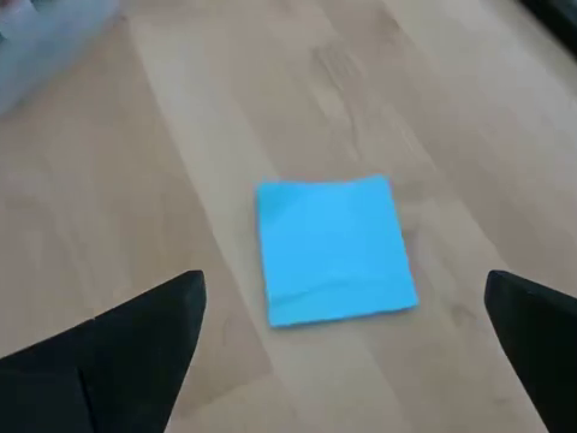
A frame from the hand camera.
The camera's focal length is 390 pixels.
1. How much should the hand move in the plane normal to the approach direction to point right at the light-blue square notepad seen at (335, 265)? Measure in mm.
Aligning the claw with the light-blue square notepad seen at (335, 265) in the gripper's own frame takes 4 mm to the right and 37 mm down.
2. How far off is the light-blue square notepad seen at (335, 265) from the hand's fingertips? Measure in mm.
The light-blue square notepad seen at (335, 265) is 92 mm away.
